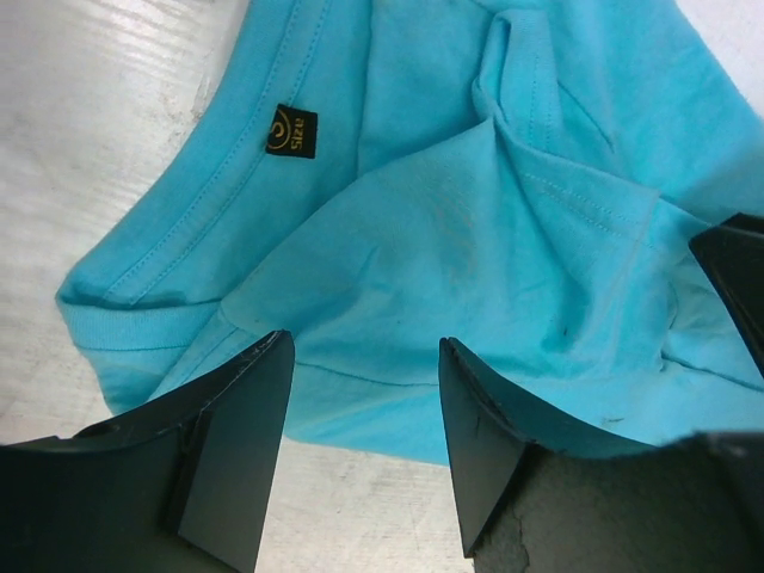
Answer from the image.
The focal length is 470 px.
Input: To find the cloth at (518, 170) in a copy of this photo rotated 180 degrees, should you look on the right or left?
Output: left
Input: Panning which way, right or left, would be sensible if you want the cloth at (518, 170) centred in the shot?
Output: right
